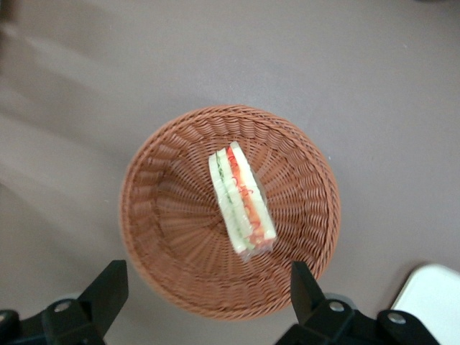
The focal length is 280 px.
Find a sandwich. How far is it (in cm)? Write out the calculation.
Pixel: (240, 202)
Opposite edges: (220, 207), (263, 192)
Size in the image = √((263 − 220)² + (207 − 192)²) = 46 px
True size ≈ 5.2 cm
Distance from the camera = focal length × true size ÷ size in the image = 280 × 5.2 ÷ 46 = 31.7 cm
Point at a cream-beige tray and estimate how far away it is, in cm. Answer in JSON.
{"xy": [434, 302], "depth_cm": 42.2}
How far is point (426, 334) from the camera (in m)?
0.089
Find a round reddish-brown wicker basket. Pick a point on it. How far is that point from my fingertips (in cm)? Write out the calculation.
Where the fingertips would meet: at (211, 265), depth ≈ 16.3 cm
Round reddish-brown wicker basket: at (159, 215), depth ≈ 41.4 cm
Ahead = object depth − fingertip depth = 41.4 − 16.3 = 25.1 cm
Right of the fingertips ≈ -9.6 cm
Down from the fingertips ≈ 0.7 cm
Total distance = √(ahead² + right² + down²) = √(25.1² + (-9.6)² + 0.7²) = 26.9 cm
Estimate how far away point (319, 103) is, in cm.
39.7
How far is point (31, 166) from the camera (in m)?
0.430
